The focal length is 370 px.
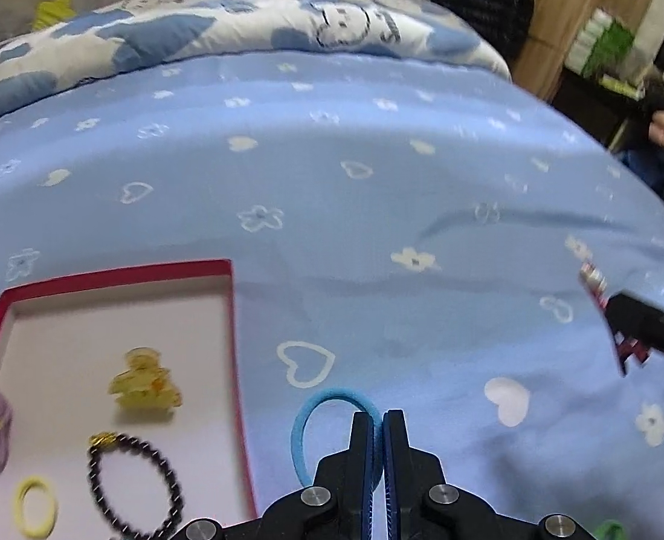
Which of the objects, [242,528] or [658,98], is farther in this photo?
[658,98]

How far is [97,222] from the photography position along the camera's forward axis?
0.309 m

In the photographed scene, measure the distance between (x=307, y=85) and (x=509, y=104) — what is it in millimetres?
511

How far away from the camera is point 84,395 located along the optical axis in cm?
19.4

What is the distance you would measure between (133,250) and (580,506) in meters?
0.395

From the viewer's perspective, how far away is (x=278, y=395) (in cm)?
21.6

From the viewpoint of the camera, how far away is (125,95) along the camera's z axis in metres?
0.539

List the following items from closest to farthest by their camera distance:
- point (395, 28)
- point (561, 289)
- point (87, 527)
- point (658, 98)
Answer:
1. point (87, 527)
2. point (561, 289)
3. point (395, 28)
4. point (658, 98)

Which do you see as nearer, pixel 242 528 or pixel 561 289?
pixel 242 528

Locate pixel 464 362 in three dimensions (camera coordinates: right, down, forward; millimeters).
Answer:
(95, 65, 248)

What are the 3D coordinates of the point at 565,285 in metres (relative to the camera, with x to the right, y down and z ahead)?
(0.241, 0.008, 0.332)

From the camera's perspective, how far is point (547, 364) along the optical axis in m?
0.253

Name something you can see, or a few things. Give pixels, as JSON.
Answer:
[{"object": "blue hair tie", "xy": [311, 428]}]

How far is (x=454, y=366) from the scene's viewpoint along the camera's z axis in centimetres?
24.6

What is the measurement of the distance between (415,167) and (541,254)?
0.605ft

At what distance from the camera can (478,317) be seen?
0.282m

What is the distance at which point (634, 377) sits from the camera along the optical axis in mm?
244

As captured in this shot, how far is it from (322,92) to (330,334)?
1.616 feet
